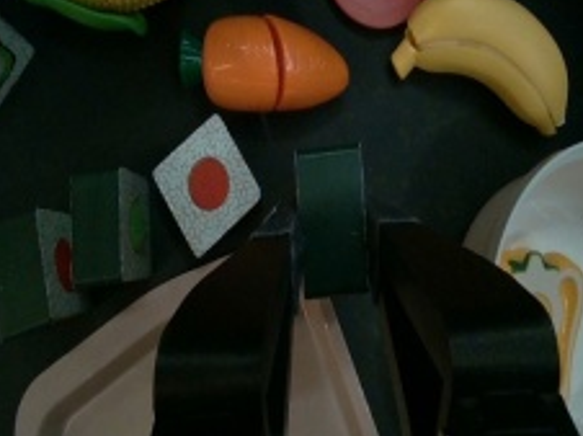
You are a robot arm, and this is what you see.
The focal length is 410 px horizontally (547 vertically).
### How long does the carrot at (269, 63) measure from end to end? (in cm)
Approx. 6.2 centimetres.

### Distance, the carrot at (269, 63) to the pink plate at (86, 411)? (in cm)
Approx. 14.0 centimetres.

